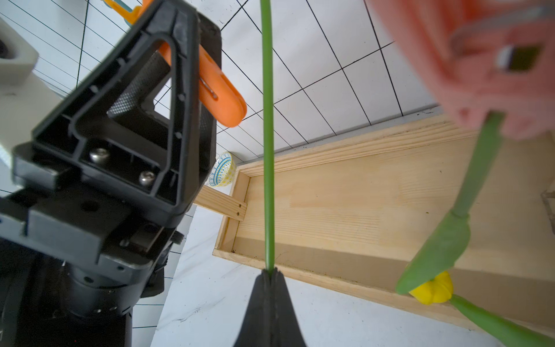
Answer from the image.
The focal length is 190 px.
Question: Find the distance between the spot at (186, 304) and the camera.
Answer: 57.5 cm, roughly.

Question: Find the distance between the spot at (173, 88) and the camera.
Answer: 7.6 cm, roughly.

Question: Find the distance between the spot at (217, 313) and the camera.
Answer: 47.8 cm, roughly.

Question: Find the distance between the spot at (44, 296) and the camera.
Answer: 12.1 cm, roughly.

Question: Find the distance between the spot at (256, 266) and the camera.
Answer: 38.6 cm, roughly.

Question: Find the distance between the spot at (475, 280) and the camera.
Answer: 22.0 cm, roughly.

